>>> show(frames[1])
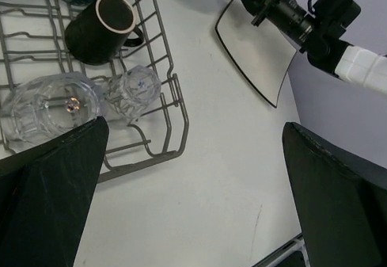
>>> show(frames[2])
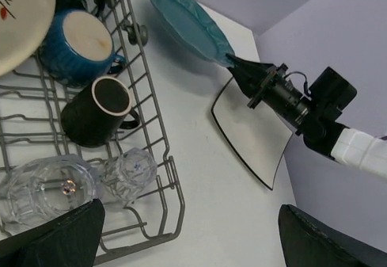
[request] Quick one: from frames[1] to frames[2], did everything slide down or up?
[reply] down
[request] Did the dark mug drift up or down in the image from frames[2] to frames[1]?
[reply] up
